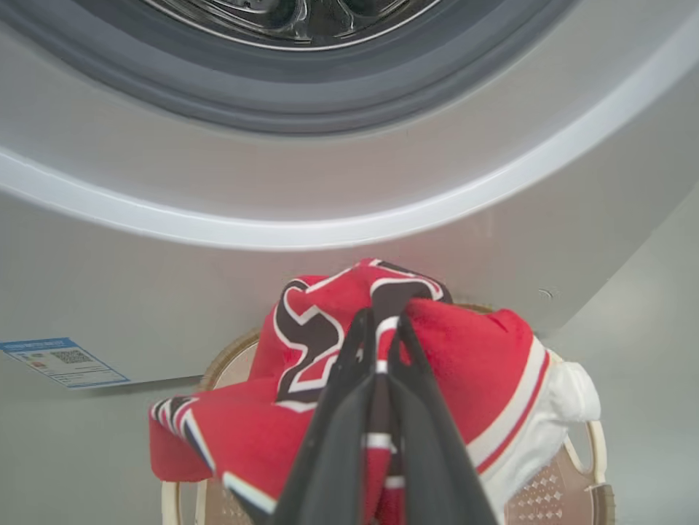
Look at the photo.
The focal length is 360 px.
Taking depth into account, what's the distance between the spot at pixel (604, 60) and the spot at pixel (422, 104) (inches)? 3.6 inches
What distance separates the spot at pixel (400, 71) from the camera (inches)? 6.7 inches
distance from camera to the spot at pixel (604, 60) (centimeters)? 16.6 centimeters
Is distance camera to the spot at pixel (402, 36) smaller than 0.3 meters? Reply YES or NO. YES
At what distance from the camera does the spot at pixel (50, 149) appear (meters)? 0.172 meters
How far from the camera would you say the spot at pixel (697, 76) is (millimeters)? 163 millimeters
